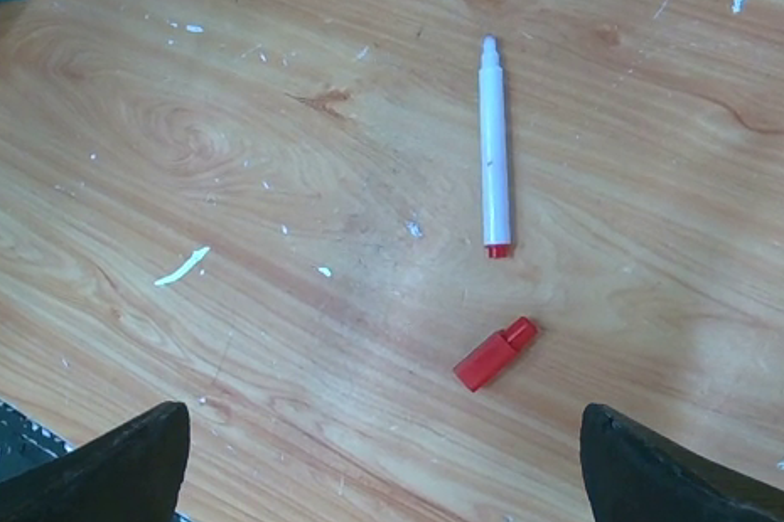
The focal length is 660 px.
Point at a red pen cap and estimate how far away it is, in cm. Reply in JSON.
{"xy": [496, 352], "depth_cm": 24.7}
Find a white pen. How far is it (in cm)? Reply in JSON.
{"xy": [491, 86], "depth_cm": 24.5}
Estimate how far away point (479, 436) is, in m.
0.26
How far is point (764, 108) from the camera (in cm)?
22.3
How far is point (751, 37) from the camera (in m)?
0.22
